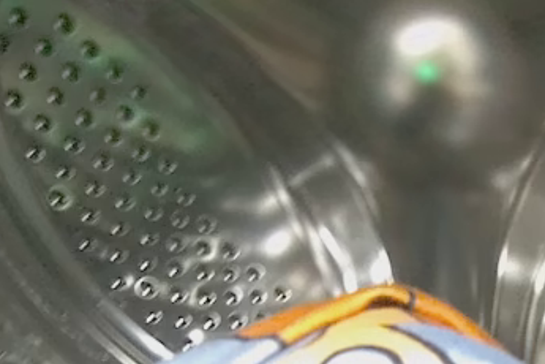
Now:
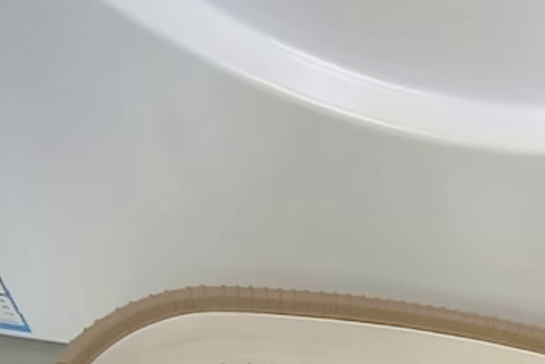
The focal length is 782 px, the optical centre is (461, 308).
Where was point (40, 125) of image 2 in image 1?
out of view
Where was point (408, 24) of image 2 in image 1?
out of view
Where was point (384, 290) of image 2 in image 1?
out of view
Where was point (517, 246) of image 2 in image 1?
out of view
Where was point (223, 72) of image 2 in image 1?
out of view
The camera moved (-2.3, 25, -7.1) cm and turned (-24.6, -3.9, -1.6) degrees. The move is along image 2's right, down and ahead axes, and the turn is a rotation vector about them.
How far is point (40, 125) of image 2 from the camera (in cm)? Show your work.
In image 1: out of view, so can't triangulate
Depth by eye ≈ 29.8 cm
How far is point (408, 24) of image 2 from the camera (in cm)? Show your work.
In image 1: out of view, so can't triangulate
Depth by eye ≈ 27.5 cm
